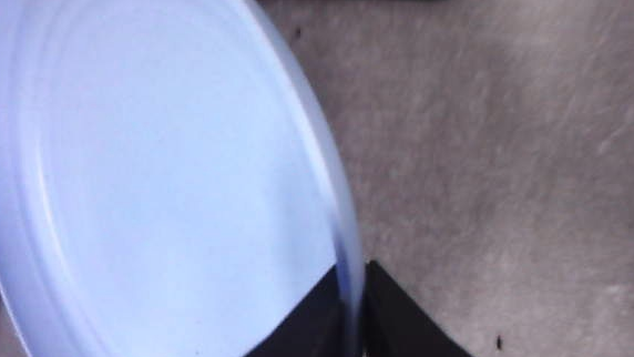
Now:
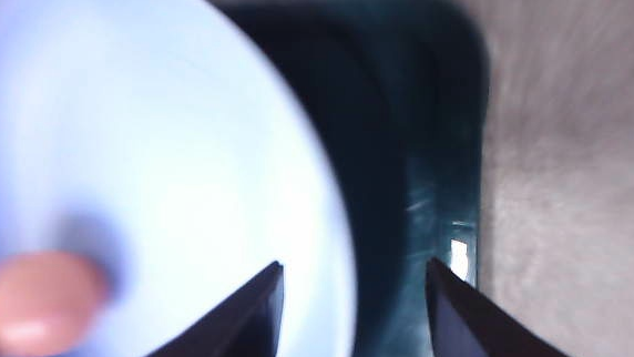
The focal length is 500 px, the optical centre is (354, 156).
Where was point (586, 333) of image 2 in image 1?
out of view
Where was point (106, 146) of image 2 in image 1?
out of view
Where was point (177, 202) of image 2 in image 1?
out of view
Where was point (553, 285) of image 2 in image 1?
out of view
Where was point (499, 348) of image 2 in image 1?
on the gripper
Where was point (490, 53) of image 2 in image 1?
out of view
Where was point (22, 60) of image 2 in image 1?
out of view
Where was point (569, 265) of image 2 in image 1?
out of view
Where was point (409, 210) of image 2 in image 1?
out of view
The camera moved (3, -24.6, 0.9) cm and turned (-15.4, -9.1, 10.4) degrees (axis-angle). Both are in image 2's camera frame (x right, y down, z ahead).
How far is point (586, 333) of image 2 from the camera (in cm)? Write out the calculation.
Match in image 1: out of view, so can't triangulate
Estimated depth ~ 15.4 cm
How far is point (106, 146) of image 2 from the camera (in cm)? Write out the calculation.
Match in image 1: out of view, so can't triangulate
Estimated depth ~ 21.2 cm
